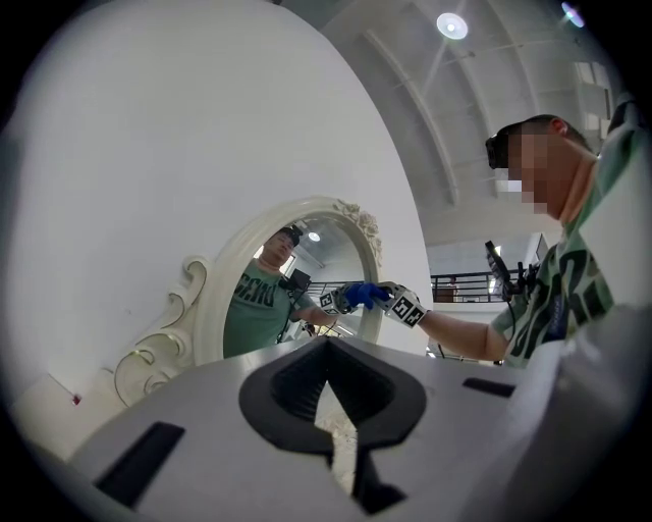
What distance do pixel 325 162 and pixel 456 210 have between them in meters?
5.324

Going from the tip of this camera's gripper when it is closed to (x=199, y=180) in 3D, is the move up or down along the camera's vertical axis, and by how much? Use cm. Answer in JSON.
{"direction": "up", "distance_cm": 20.9}

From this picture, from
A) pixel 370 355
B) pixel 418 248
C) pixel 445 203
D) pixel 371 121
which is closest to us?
pixel 370 355

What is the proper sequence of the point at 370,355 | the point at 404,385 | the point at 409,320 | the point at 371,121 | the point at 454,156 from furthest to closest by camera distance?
the point at 454,156
the point at 371,121
the point at 409,320
the point at 370,355
the point at 404,385

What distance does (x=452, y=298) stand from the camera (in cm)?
322.0

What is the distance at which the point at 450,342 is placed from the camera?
1.122 feet

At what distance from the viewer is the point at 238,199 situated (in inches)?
11.27

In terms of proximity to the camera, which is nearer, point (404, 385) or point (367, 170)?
point (404, 385)

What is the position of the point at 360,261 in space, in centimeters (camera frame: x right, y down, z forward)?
(12.6, 0.5, 58.0)

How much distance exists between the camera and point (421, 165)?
11.987ft

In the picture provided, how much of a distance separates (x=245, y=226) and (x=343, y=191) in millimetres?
387

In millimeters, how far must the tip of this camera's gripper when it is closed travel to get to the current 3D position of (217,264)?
228

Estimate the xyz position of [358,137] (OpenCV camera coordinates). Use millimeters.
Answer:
(166, -667, 693)

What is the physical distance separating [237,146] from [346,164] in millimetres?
433

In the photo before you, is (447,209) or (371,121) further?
(447,209)

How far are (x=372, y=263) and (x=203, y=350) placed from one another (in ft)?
1.769

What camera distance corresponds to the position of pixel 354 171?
60.5 centimetres

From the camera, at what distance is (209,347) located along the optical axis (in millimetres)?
192

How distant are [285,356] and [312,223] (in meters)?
0.375

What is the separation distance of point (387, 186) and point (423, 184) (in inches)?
173.35

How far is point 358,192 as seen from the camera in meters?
0.605

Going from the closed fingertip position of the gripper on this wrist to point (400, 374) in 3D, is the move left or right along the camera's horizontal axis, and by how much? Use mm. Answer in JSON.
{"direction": "right", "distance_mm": 26}

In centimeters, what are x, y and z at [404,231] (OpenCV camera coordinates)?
(53.9, -19.7, 99.3)

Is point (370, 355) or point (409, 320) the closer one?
point (370, 355)

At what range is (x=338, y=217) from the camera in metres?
0.454

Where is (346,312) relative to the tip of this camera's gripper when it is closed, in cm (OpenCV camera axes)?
(5.9, 12.7, 40.2)

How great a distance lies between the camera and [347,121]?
2.113 feet
